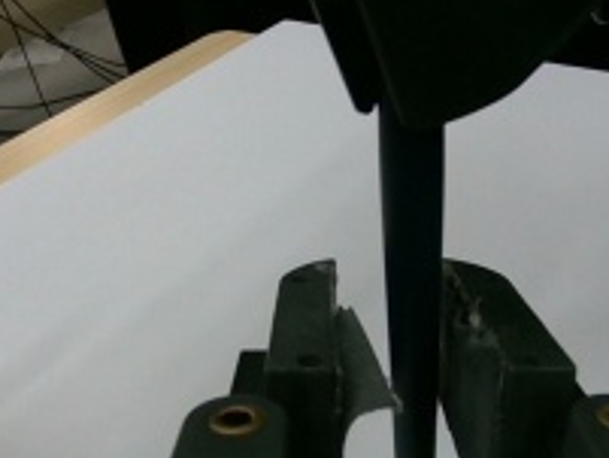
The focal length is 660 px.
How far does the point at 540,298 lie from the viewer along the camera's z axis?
1.055ft

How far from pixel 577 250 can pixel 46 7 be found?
169.2cm

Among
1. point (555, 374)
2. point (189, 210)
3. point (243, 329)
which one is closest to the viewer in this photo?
point (555, 374)

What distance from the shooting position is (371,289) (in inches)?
13.47

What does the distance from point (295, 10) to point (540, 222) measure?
1106mm

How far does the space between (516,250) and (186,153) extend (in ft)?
0.817

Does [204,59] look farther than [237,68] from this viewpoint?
Yes

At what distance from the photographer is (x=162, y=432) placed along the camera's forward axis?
11.26 inches

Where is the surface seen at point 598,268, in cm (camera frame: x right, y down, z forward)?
(15.4, 2.1, 33.5)

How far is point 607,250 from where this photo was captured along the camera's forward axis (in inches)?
13.54

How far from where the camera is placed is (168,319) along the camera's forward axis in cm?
34.3

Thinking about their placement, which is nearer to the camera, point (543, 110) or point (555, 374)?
point (555, 374)

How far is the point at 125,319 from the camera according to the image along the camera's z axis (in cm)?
34.7

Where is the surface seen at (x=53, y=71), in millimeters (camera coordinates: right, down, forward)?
(-816, -510, 2218)

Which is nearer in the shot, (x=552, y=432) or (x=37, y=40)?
(x=552, y=432)

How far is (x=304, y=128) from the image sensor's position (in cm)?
49.1

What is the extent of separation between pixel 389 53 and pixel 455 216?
0.332m

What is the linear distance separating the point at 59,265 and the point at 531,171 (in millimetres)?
294

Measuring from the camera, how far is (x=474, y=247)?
14.18 inches

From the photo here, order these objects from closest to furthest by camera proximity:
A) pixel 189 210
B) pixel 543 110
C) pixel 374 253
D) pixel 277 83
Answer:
pixel 374 253, pixel 189 210, pixel 543 110, pixel 277 83

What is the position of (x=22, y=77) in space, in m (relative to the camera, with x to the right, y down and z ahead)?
(-0.969, -0.519, 2.351)

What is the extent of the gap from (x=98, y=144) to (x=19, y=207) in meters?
0.087

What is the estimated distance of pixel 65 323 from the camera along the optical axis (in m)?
0.351
